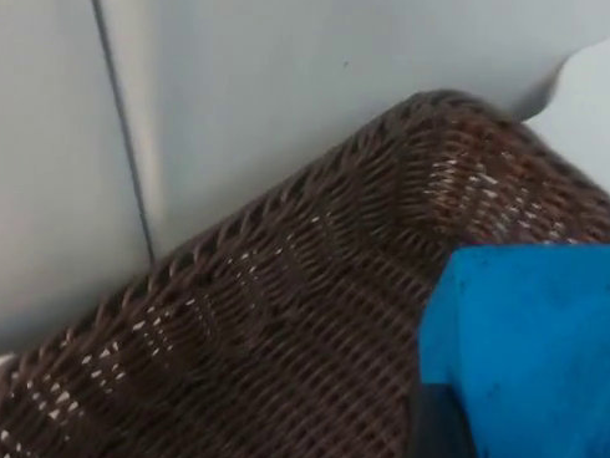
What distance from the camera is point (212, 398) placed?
34.4 centimetres

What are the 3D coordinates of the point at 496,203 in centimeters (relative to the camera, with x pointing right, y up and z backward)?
(9.3, 1.2, -37.1)

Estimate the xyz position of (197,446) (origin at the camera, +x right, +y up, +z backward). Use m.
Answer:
(-0.046, -0.094, -0.331)

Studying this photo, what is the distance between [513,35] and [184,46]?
0.708 feet

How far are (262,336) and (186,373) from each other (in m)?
0.040

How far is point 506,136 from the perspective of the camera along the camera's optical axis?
362mm

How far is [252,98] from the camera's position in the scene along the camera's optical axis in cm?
34.8

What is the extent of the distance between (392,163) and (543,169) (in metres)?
0.070

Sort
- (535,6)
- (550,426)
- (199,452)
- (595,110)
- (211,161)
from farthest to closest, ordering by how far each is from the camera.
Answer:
(595,110) → (535,6) → (211,161) → (199,452) → (550,426)

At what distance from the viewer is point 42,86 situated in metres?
0.279

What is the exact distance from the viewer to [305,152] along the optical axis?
1.329ft

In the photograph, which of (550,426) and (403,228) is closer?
(550,426)

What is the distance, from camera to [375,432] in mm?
339

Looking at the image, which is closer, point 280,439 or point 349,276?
point 280,439

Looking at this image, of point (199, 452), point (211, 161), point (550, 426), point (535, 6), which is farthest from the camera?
point (535, 6)

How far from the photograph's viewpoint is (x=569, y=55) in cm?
49.1

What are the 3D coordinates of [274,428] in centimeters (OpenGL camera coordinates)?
(-1.4, -8.9, -34.1)

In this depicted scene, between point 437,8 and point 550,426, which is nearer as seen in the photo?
point 550,426

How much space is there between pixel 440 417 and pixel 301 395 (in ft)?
0.832

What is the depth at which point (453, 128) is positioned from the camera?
37.1 centimetres

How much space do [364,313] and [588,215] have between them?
11.3cm

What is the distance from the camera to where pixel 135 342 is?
12.21 inches
